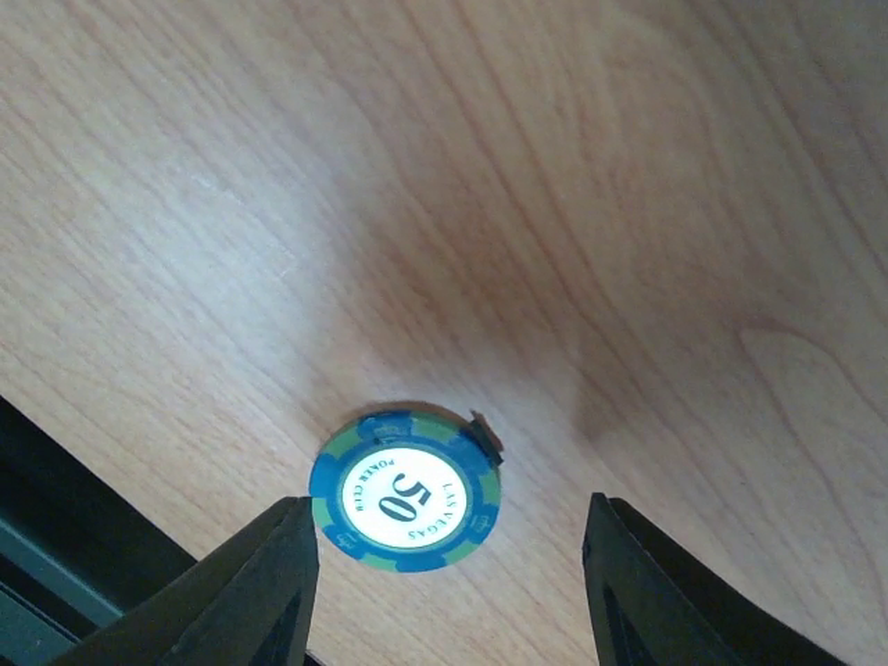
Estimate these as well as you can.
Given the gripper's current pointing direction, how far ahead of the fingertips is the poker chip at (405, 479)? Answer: Approx. 0.6 in.
